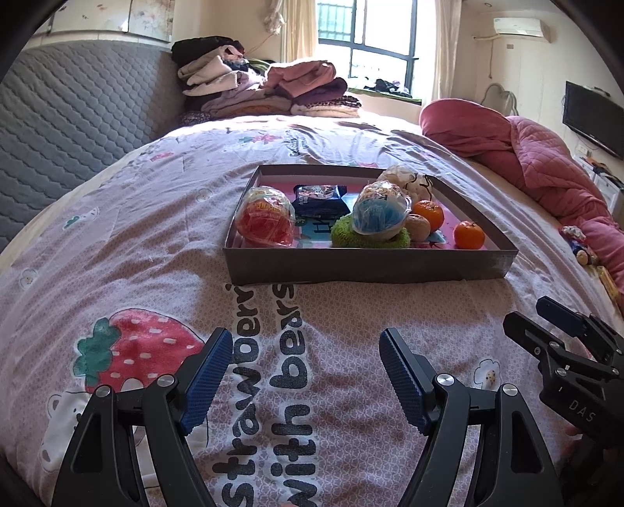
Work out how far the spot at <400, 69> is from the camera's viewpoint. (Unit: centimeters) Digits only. 241.2
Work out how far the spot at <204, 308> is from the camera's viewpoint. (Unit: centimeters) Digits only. 16.8
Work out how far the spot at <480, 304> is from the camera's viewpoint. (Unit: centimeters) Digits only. 17.6
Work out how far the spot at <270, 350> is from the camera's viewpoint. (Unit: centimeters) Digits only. 13.9
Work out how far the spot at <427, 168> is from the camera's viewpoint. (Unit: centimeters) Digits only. 48.6
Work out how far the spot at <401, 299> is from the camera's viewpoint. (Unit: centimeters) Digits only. 17.7
